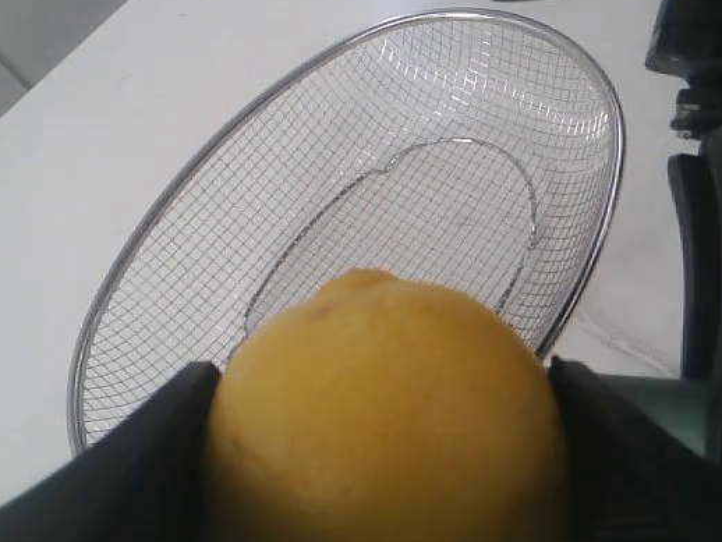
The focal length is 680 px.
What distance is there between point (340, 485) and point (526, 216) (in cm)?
30.4

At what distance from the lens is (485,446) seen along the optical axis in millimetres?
90

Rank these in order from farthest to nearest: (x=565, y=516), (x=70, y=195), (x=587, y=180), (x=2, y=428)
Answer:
(x=70, y=195), (x=2, y=428), (x=587, y=180), (x=565, y=516)

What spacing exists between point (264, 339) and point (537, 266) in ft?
0.88

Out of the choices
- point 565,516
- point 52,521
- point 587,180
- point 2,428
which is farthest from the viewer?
point 2,428

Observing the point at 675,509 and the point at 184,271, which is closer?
the point at 675,509

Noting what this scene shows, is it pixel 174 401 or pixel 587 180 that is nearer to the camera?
pixel 174 401

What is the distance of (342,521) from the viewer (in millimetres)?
86

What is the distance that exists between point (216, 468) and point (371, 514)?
24 mm

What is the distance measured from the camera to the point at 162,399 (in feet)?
0.33

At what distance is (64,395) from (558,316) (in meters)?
0.29

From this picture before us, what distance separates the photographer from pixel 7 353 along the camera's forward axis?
17.52 inches

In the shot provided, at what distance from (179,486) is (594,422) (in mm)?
56

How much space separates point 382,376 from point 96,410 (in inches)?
10.55

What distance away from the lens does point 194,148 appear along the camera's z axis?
49.1 centimetres

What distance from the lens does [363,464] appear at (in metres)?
0.09

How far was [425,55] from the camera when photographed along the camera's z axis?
0.38 metres

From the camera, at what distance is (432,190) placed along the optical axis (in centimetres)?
40.0

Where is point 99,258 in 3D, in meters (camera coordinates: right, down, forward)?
(-0.174, -0.009, 0.463)

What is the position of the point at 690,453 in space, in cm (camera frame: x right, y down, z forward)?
(4.1, 2.3, 8.7)

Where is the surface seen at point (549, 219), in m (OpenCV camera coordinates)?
(0.100, -0.027, 0.360)

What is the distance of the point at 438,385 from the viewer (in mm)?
92
